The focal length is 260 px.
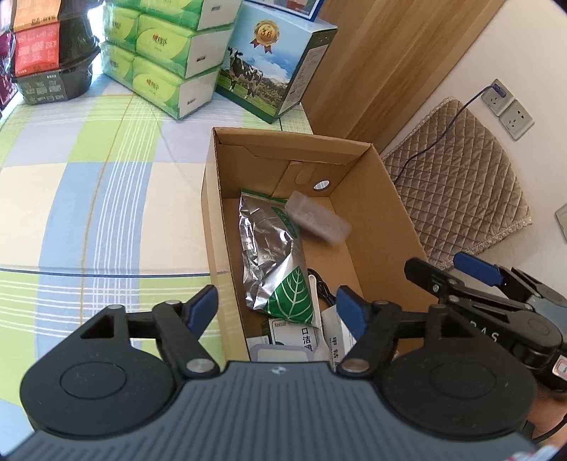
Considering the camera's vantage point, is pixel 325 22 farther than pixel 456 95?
No

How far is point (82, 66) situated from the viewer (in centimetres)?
30.3

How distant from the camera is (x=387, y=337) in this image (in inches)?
2.82

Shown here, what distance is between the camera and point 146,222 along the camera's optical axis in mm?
311

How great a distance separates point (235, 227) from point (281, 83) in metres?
0.255

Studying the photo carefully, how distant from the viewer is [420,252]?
0.875 ft

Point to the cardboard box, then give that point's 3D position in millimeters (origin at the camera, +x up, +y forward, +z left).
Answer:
(386, 220), at (8, 316, -137)

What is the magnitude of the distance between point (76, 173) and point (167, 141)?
0.510 feet

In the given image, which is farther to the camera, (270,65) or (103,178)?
(270,65)

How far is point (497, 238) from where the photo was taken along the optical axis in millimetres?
476

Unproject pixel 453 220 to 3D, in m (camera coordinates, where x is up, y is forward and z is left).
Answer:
(0.015, 0.596, -0.467)

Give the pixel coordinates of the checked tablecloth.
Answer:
(89,198)

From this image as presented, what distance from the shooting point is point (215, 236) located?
0.240 metres

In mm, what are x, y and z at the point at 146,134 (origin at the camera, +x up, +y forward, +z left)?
(148, 373, 213)

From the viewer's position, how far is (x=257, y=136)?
27.0 cm

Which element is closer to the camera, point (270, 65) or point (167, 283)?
point (167, 283)

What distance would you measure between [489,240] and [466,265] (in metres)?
0.451

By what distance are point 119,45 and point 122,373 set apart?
1.717ft

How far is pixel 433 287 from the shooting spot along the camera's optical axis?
0.544ft
